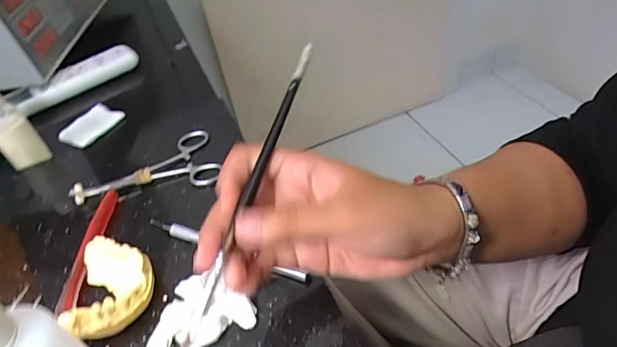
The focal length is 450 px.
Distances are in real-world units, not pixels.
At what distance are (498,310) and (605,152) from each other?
17.1cm

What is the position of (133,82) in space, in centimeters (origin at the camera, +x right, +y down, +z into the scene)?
(-22.7, -11.8, 58.8)

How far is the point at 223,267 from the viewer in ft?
0.73

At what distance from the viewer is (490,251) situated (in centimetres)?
29.3

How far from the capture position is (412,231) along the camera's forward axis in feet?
0.79

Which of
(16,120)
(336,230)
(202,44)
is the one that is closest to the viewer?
(336,230)

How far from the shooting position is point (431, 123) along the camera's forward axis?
5.527 ft

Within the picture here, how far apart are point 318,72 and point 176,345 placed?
1.28 metres

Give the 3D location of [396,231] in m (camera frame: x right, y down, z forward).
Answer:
(0.046, 0.030, 0.234)

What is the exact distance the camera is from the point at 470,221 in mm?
258

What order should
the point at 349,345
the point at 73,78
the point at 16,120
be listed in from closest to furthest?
the point at 349,345
the point at 16,120
the point at 73,78

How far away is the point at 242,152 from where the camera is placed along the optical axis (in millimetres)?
250

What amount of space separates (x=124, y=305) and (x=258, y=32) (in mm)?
933

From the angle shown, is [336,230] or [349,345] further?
[349,345]

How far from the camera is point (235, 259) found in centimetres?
22.3

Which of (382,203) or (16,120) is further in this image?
(16,120)

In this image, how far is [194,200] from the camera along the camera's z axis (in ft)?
1.21

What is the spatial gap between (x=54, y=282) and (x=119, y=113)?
0.742 ft

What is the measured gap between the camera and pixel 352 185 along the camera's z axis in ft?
0.79

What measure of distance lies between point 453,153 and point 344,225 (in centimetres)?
163.6

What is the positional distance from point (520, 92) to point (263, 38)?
3.406 feet

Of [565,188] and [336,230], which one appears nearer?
[336,230]

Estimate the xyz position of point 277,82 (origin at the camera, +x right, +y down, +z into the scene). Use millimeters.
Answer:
(-90, -264, 1311)
